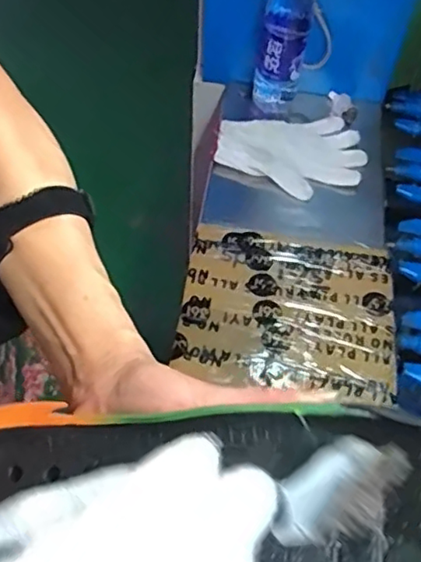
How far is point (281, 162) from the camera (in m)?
0.830
